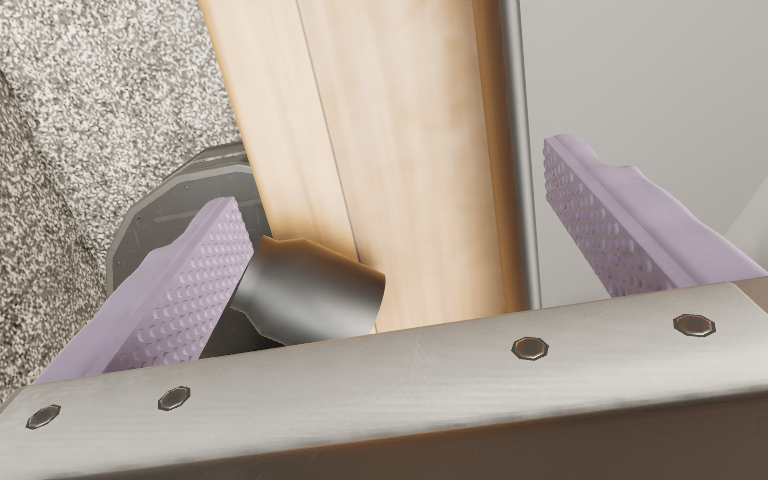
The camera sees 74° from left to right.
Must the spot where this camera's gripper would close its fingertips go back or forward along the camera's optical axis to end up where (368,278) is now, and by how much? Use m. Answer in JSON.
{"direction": "forward", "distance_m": 0.147}

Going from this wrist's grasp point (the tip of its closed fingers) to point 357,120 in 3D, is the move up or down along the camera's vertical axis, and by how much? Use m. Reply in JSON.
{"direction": "up", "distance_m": 0.062}

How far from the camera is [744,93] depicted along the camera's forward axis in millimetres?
314

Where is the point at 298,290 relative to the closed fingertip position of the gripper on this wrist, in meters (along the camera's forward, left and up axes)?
(0.125, 0.054, -0.046)

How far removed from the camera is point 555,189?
16.8 cm

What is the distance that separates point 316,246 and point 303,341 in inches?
2.42

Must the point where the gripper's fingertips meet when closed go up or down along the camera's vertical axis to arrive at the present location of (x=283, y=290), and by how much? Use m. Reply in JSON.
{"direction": "down", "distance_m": 0.046}

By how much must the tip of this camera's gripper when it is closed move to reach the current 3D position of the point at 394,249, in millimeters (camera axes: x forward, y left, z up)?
(184, -5, -22)

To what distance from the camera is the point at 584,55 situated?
305 mm

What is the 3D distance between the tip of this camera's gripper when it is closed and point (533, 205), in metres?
0.10

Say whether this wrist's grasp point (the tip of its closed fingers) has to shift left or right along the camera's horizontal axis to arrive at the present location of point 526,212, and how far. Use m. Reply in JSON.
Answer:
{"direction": "right", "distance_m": 0.070}

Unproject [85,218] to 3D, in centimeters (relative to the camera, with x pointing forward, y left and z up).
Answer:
(120.7, 70.6, 5.1)

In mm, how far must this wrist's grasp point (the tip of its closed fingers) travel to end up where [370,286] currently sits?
151

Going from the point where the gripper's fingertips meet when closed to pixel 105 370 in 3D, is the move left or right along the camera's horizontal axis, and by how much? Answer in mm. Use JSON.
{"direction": "left", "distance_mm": 59}

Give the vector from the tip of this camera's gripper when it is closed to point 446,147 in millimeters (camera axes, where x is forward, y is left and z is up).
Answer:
(152, -39, 46)

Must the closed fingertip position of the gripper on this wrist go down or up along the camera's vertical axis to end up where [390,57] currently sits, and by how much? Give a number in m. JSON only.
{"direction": "up", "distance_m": 0.097}

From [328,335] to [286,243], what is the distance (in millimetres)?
65

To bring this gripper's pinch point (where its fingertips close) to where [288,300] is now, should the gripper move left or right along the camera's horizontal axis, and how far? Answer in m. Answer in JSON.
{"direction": "left", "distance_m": 0.060}

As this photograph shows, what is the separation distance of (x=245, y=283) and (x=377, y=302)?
0.271 feet

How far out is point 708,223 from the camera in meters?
0.35
